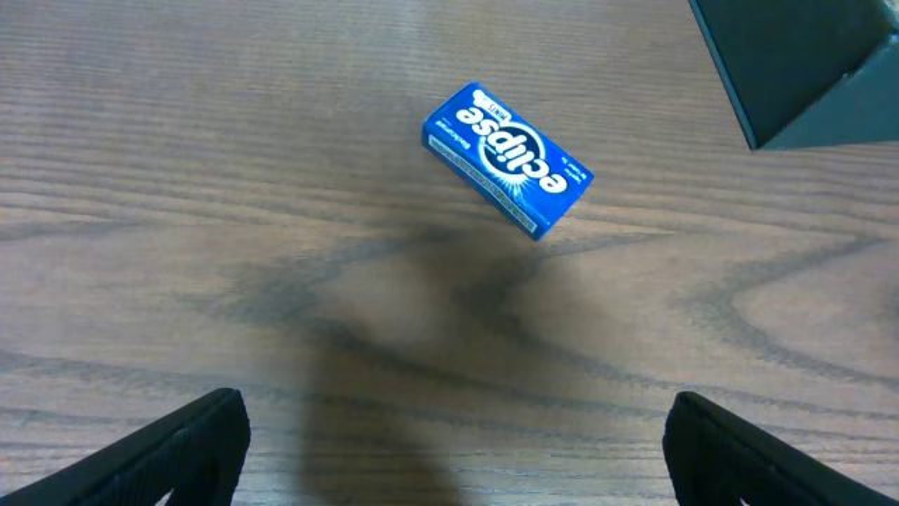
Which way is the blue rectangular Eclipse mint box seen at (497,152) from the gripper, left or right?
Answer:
Right, no doubt.
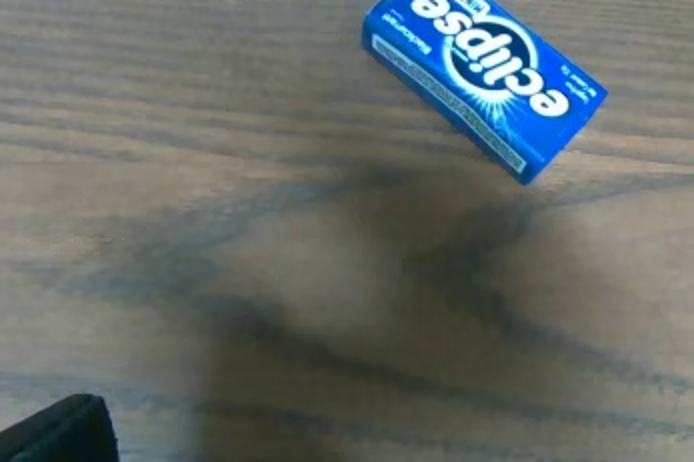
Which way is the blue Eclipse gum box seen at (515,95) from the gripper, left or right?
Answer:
Right, no doubt.
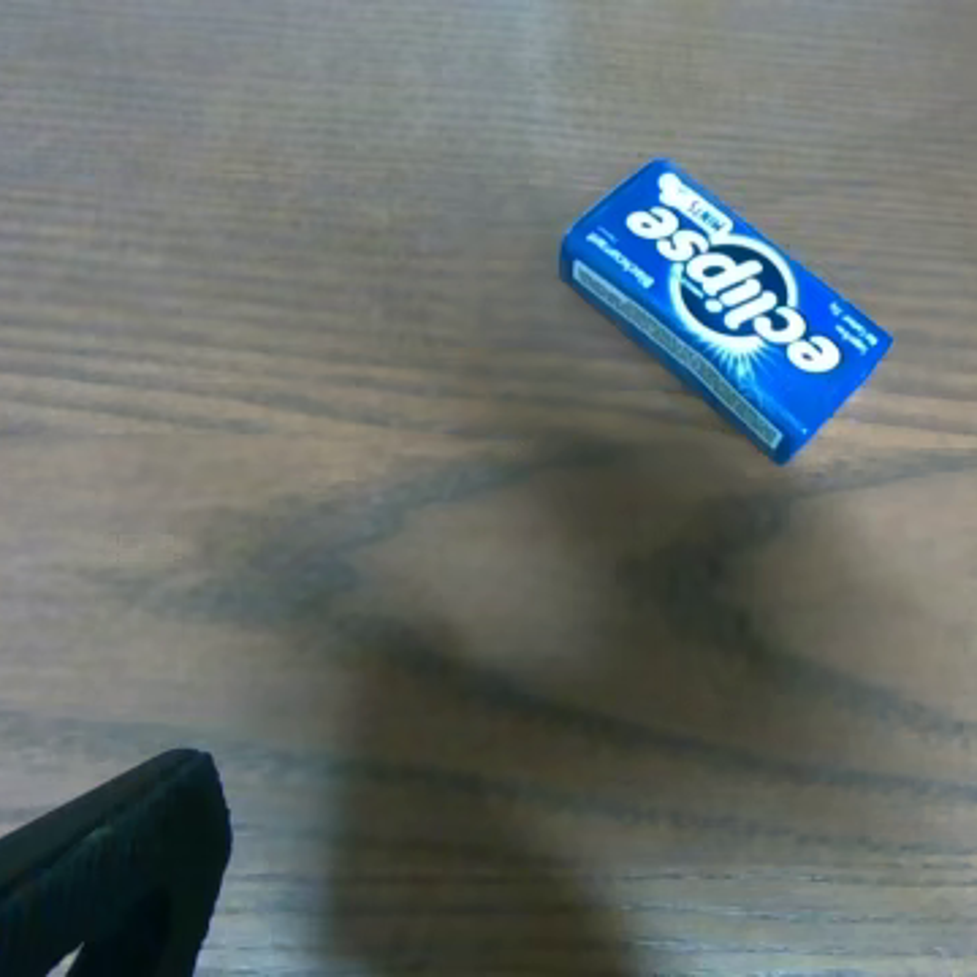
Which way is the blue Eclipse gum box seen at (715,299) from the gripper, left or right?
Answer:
Right, no doubt.
